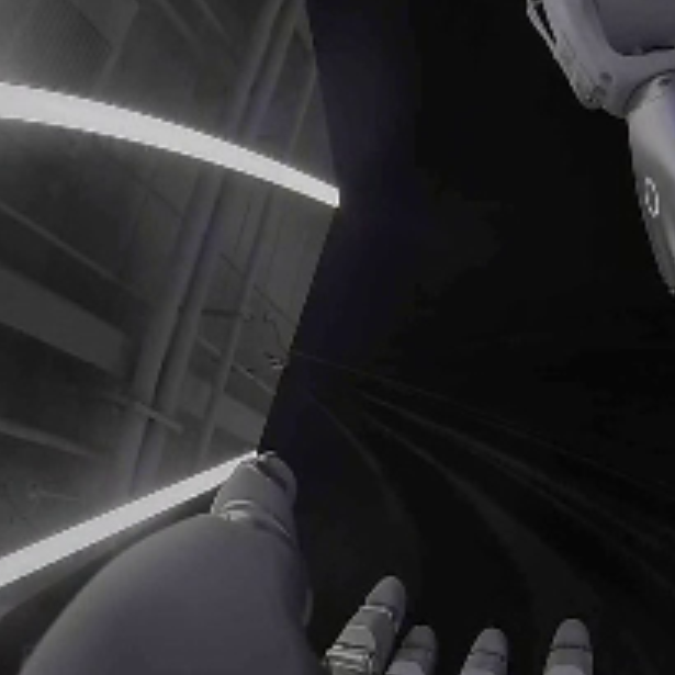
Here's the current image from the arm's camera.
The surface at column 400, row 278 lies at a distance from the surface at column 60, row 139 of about 183 centimeters.
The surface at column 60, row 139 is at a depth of 204 centimeters.
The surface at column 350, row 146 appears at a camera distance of 156 centimeters.
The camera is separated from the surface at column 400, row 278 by 152 centimeters.
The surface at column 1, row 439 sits 190 centimeters from the camera.
